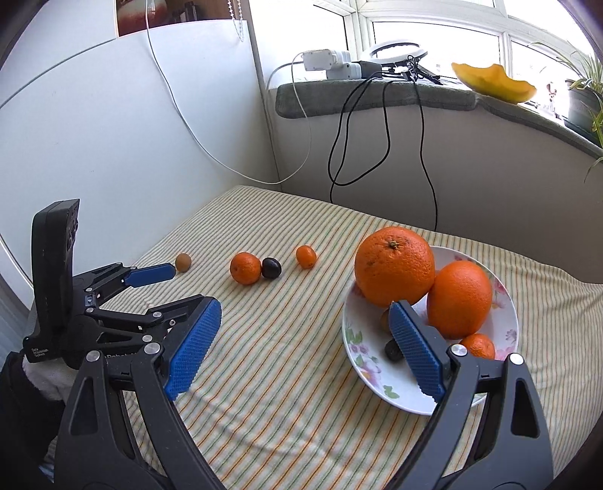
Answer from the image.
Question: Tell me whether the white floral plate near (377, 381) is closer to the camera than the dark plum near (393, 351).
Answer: yes

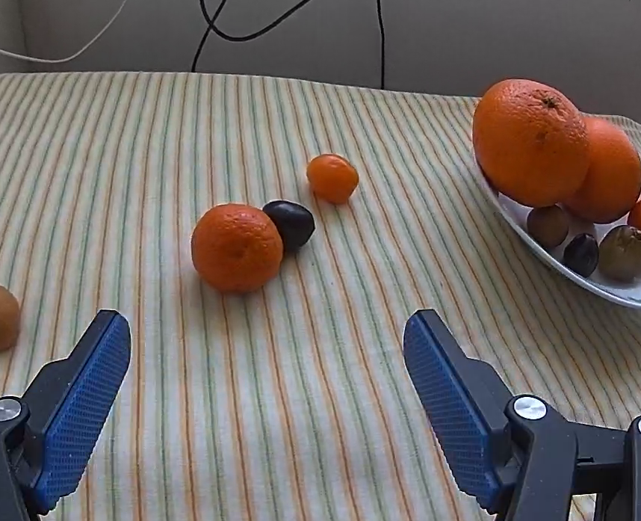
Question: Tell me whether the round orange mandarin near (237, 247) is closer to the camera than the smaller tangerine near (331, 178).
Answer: yes

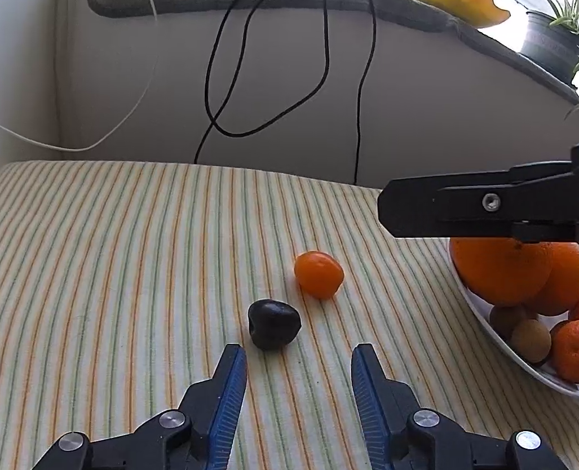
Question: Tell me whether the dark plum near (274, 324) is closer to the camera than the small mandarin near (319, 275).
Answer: yes

